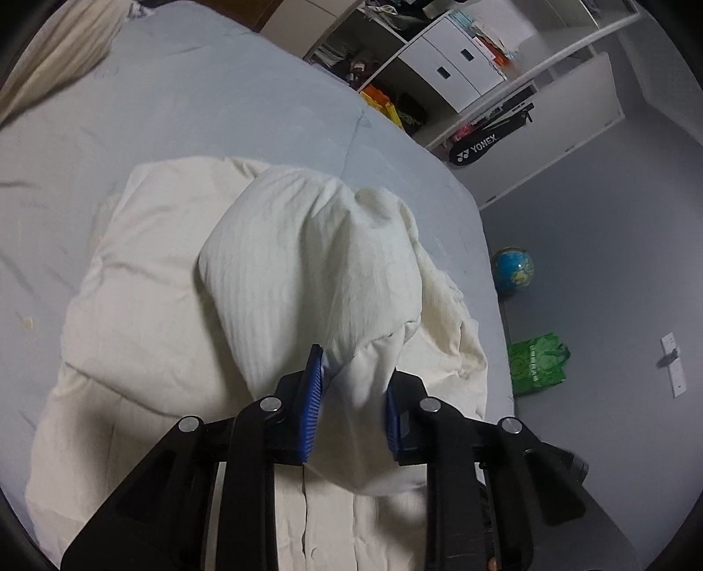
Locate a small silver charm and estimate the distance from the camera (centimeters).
No small silver charm in this image
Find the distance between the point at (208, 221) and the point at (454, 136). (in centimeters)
198 cm
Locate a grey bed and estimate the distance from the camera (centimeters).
(197, 96), 33 cm
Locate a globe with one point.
(512, 270)
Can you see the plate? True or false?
False
